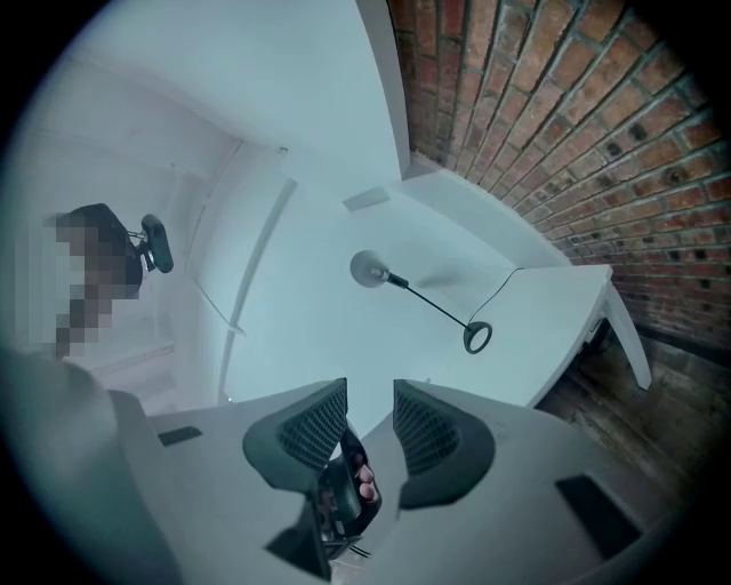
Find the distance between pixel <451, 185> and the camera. ~61.2 cm
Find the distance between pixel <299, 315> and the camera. ~101.5 cm
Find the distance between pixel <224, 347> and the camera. ~118.6 cm
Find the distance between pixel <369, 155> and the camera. ~58.1 cm
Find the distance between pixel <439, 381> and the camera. ~70.5 cm
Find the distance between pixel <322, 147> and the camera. ~68.7 cm
